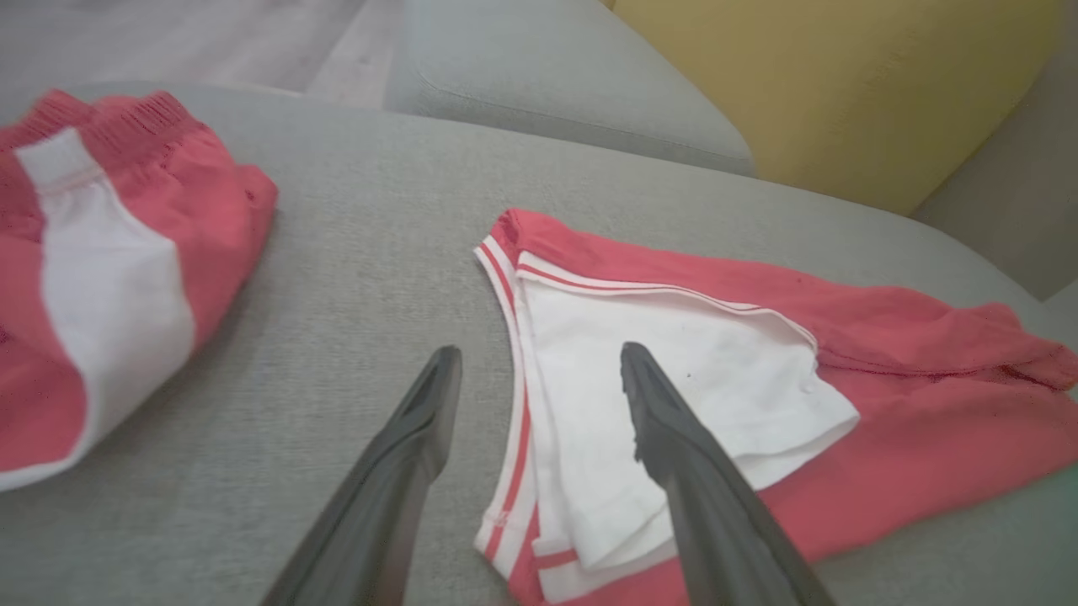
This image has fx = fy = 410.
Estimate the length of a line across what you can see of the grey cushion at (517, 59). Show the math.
Actual size: about 51.5 cm
Edge pixels: (400, 38), (700, 93)
Size in pixels = sqrt((700 - 400)^2 + (93 - 38)^2) = 305 px
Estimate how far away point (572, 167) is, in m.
0.333
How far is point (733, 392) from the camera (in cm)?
17.9
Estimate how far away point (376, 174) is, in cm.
25.3
